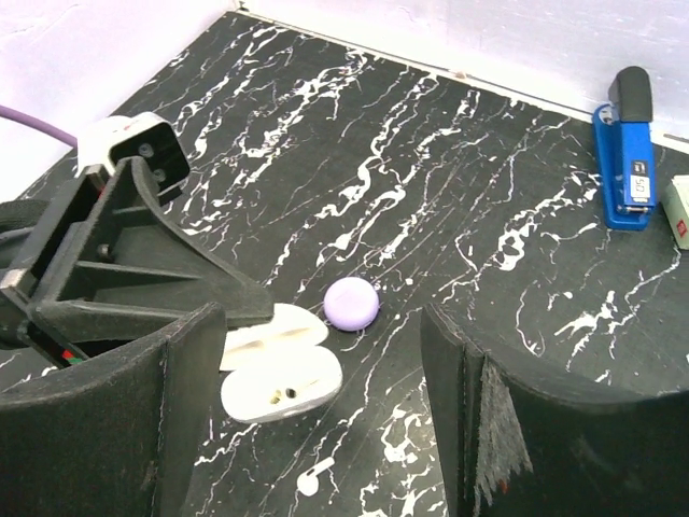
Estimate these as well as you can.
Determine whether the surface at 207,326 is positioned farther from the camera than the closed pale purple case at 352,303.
No.
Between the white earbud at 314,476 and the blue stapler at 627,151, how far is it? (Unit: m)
The distance is about 0.381 m.
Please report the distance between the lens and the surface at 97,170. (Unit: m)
Around 0.207 m.
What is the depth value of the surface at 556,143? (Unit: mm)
The camera is 437 mm from the surface at 556,143.
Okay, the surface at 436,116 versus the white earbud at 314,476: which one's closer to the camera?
The white earbud at 314,476 is nearer the lens.
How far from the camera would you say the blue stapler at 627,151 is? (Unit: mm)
That's 368 mm.
